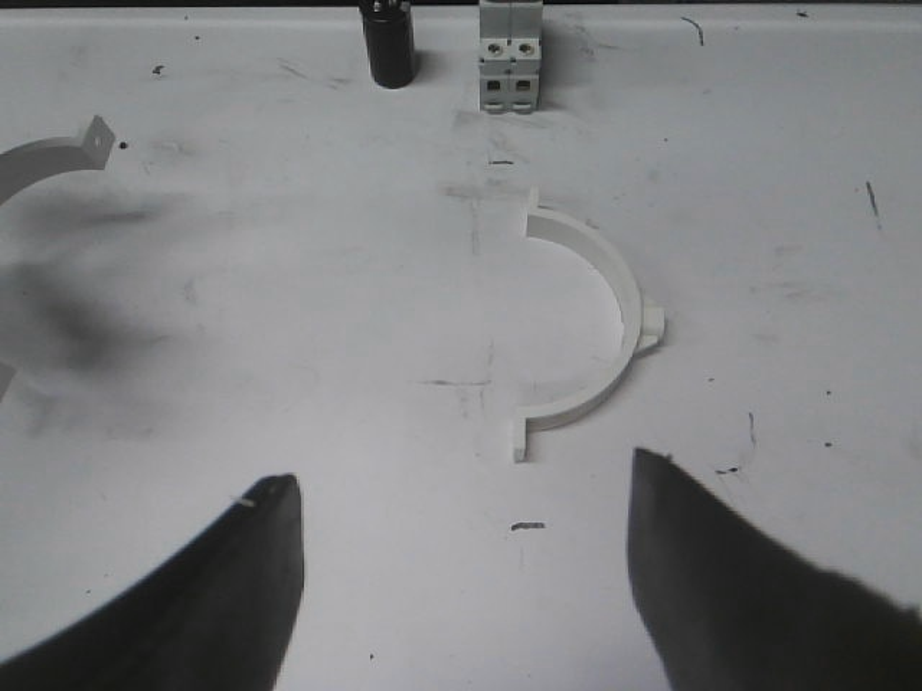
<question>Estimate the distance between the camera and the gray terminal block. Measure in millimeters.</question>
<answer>About 408 mm from the camera.</answer>
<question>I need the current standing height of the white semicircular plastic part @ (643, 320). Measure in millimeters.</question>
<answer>It's 20 mm tall.</answer>
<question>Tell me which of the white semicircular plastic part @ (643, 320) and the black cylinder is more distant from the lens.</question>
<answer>The black cylinder is farther.</answer>
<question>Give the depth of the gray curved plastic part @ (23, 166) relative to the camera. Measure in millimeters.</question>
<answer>Approximately 348 mm.</answer>
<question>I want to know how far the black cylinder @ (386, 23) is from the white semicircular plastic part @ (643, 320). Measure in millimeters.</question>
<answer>It's about 228 mm.</answer>
